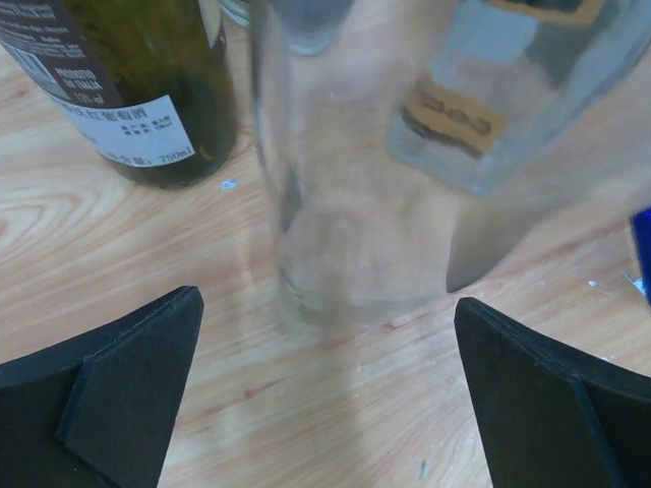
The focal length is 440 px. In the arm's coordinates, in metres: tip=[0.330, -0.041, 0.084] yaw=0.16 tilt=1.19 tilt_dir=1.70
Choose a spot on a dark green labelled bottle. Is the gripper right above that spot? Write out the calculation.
Dark green labelled bottle: at (123, 58)
Going straight down, the gripper lands at: (320, 331)
Offset right in the image ~ -0.066 m
Offset up in the image ~ 0.066 m
Image right, in the arm's axes = (cos(yaw), sin(yaw)) = (cos(0.16), sin(0.16)) = (0.987, 0.159)
Image up, in the arm's axes = (-sin(yaw), cos(yaw)) = (-0.159, 0.987)
Move = offset right * image right + offset up * image up = -0.066 * (0.987, 0.159) + 0.066 * (-0.159, 0.987) = (-0.076, 0.055) m
New position = tip + move = (0.330, -0.041) + (-0.076, 0.055) = (0.254, 0.014) m
Distance to move = sqrt((-0.076)**2 + 0.055**2) = 0.094 m
Lined up (within 0.02 m)? 0.094 >= 0.02, so no
